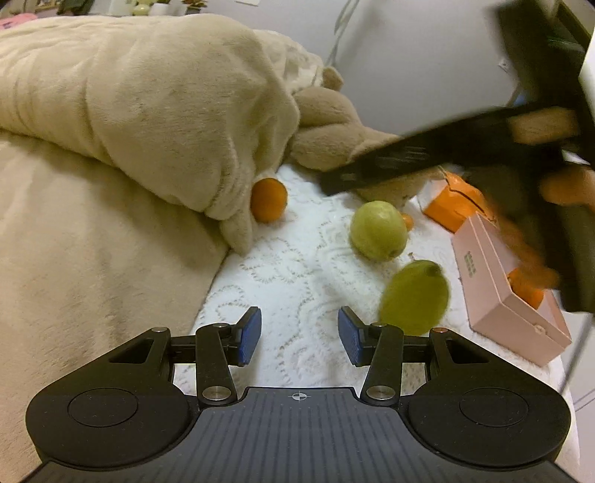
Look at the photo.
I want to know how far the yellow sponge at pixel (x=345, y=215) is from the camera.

Not visible

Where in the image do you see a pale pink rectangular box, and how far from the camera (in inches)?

(x=495, y=282), 10.4 in

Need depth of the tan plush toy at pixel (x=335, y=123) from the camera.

13.4 in

